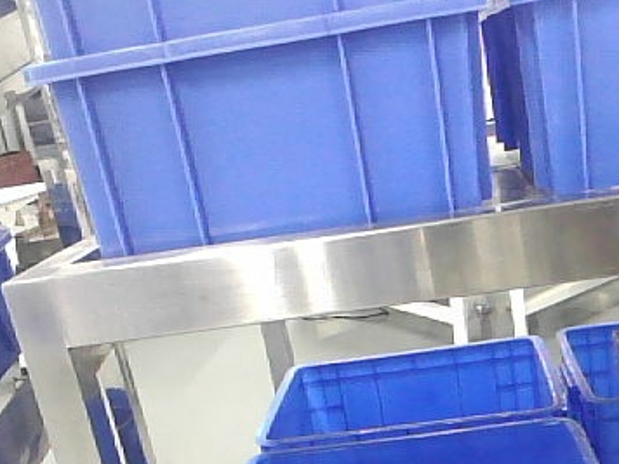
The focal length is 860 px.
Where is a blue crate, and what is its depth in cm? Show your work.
Location: (334, 120)
Edge pixels: (77, 163), (482, 98)
Span in the image = √((482 - 77)² + (163 - 98)²) = 410 px
True span ≈ 31.6 cm
Distance from the camera = focal length · true span / span in the image = 860 · 31.6 / 410 = 66.3 cm
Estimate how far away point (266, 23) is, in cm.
62.6
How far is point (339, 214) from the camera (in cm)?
67.2
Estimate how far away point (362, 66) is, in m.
0.632
